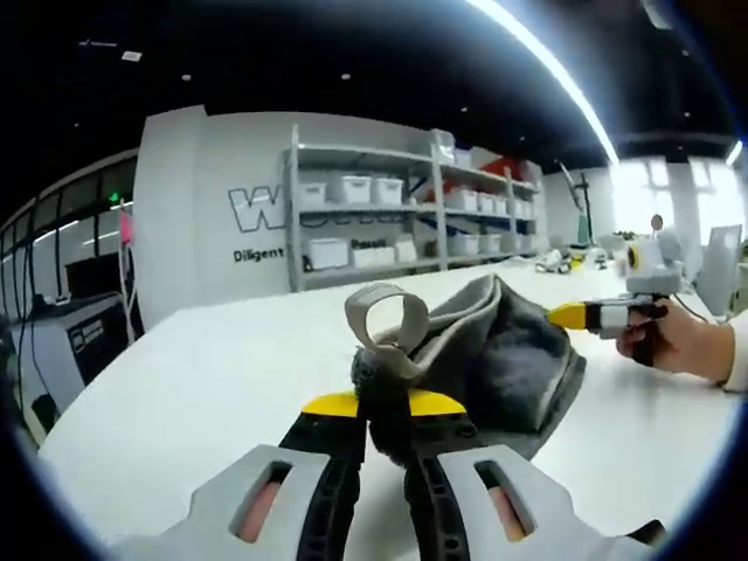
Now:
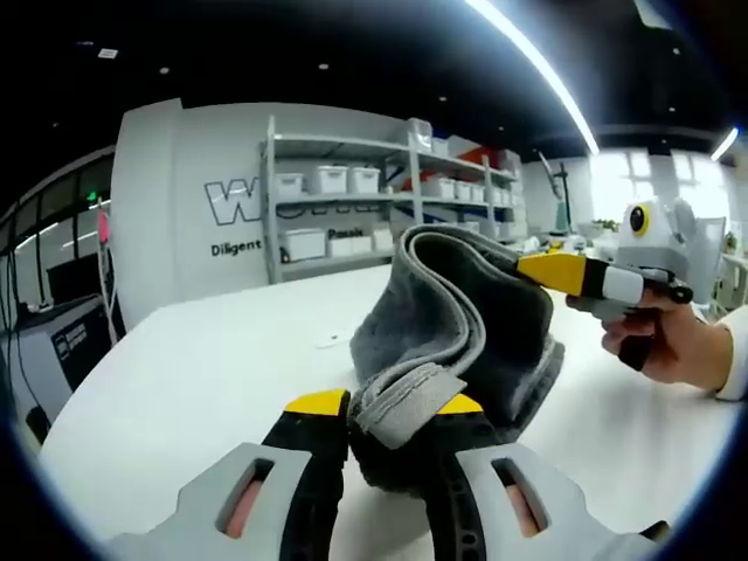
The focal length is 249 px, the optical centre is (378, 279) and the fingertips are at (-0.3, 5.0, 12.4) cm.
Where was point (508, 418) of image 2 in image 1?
[533, 428]
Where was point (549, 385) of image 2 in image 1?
[572, 396]
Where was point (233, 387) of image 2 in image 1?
[251, 390]
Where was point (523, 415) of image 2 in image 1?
[545, 425]
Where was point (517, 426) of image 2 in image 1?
[539, 435]
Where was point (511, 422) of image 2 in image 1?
[534, 432]
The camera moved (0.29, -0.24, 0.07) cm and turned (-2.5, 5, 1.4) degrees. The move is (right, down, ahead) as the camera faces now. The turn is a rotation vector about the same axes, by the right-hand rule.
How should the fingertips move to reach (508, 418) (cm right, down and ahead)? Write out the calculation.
In image 1: (533, 428)
Lens distortion: too large to triangulate
Depth ≈ 14.4 cm
Right of the camera ≈ 9.7 cm
Down from the camera ≈ 10.3 cm
From the fingertips = (right, down, depth) - fingertips = (9.7, 10.3, 14.4) - (-0.3, 5.0, 12.4) = (10.0, 5.3, 2.0) cm
Between the fingers? no
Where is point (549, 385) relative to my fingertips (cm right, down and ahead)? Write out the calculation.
In image 1: (572, 396)
Lens distortion: too large to triangulate
Depth ≈ 17.7 cm
Right of the camera ≈ 16.1 cm
Down from the camera ≈ 9.9 cm
From the fingertips = (right, down, depth) - fingertips = (16.1, 9.9, 17.7) - (-0.3, 5.0, 12.4) = (16.4, 4.9, 5.3) cm
Between the fingers? no
